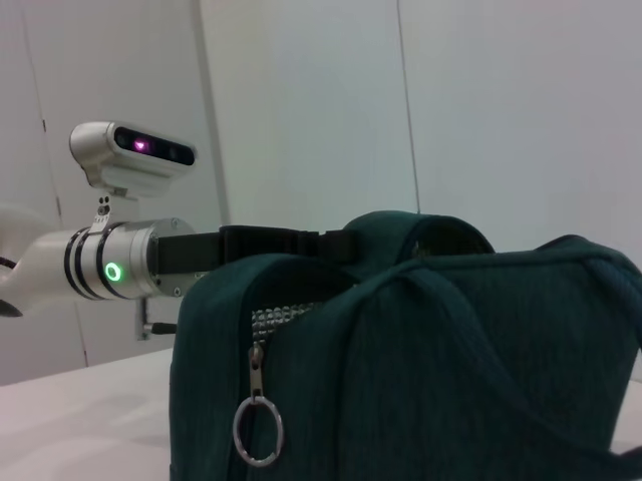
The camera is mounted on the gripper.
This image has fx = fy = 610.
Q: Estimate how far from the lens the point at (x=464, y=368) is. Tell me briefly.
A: From the viewpoint of this photo, the point at (x=464, y=368) is 8.9 inches away.
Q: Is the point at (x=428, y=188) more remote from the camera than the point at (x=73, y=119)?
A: No.
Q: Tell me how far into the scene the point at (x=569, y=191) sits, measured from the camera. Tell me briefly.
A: The point at (x=569, y=191) lies at roughly 21.3 inches from the camera.
